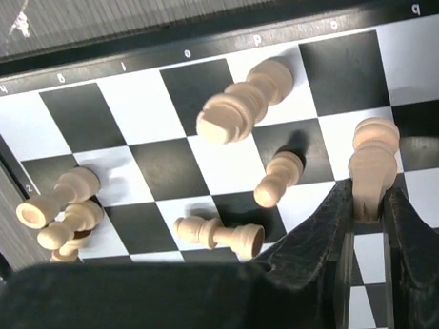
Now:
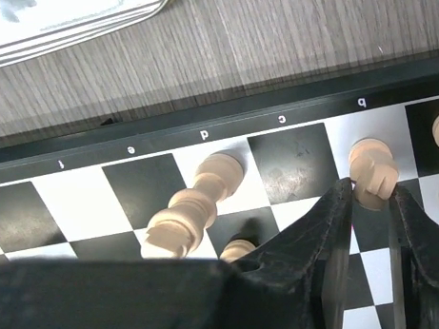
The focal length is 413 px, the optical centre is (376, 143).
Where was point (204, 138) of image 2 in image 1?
[257, 43]
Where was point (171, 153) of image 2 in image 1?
[225, 58]
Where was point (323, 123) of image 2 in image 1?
[375, 30]
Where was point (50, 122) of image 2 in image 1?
[114, 29]
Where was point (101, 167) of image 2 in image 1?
[159, 71]
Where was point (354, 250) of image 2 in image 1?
[398, 170]
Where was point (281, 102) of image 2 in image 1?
[333, 7]
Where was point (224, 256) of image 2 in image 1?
[271, 165]
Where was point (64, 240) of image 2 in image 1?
[124, 143]
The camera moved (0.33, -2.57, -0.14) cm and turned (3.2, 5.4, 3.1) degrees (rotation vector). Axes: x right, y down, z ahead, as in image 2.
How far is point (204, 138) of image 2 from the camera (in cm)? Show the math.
In image 1: (257, 43)
Lens distortion: small
Corrected for the turn = (257, 43) rotated by (-3.2, -5.4, -3.1) degrees = (210, 72)
Shift in y = 72 − 138 = -66 px
Pixels from centre = 72 − 143 = -71 px
Depth = (focal length × move down − pixels from centre × move ahead) / shift = (413 × (-2.57) − (-71) × (-0.14)) / (-66) = (-1061.41 − 9.94) / (-66) = -1071.35 / (-66) = 16.2 cm
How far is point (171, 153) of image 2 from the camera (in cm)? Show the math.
In image 1: (225, 58)
Lens distortion: small
Corrected for the turn = (225, 58) rotated by (-3.2, -5.4, -3.1) degrees = (177, 88)
Shift in y = 88 − 153 = -65 px
Pixels from centre = 88 − 143 = -55 px
Depth = (focal length × move down − pixels from centre × move ahead) / shift = (413 × (-2.57) − (-55) × (-0.14)) / (-65) = (-1061.41 − 7.7) / (-65) = -1069.11 / (-65) = 16.4 cm
